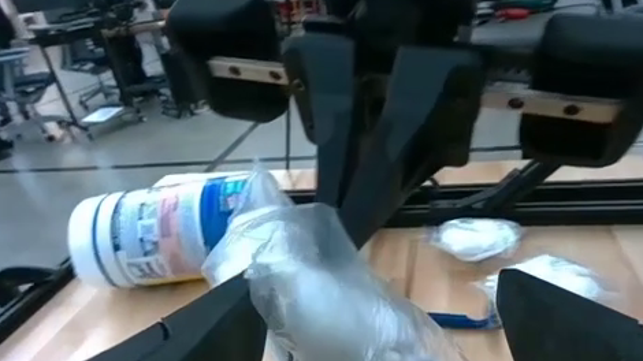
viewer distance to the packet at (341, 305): 0.3 feet
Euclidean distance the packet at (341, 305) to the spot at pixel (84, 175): 11.7 feet
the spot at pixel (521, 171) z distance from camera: 1.6 feet
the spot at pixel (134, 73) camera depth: 14.6 feet
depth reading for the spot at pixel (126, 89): 14.4 feet
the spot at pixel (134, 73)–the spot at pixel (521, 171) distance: 15.1 feet
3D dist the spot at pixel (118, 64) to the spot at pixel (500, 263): 14.8 feet
